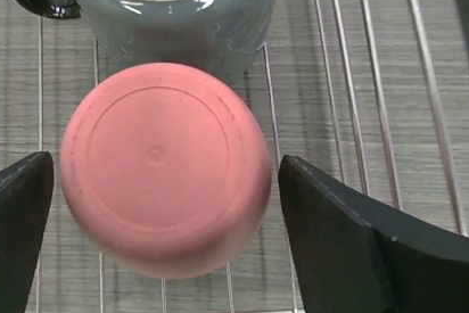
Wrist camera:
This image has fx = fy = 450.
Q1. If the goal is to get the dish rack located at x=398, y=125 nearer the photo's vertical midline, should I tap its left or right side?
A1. right

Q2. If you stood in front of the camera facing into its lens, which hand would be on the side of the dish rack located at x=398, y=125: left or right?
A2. left

